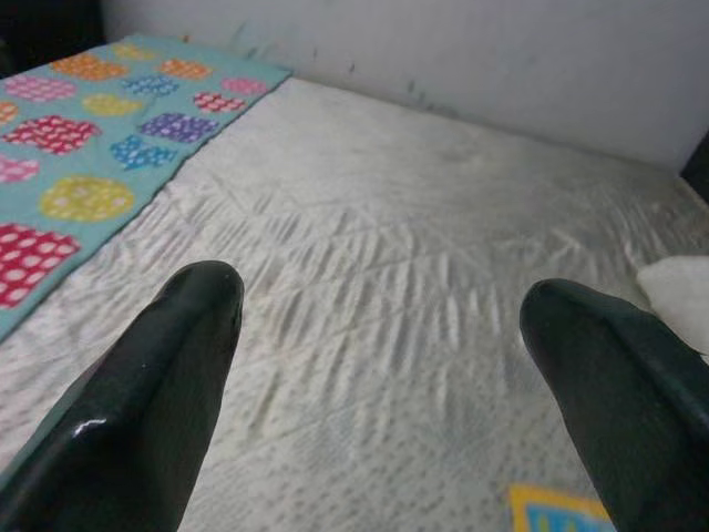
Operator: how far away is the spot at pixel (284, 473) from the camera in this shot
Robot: Its depth is about 43.2 centimeters.
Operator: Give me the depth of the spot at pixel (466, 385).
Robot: I'd say 56.0 centimeters.
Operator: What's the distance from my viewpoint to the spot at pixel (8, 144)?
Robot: 78.3 centimeters from the camera.
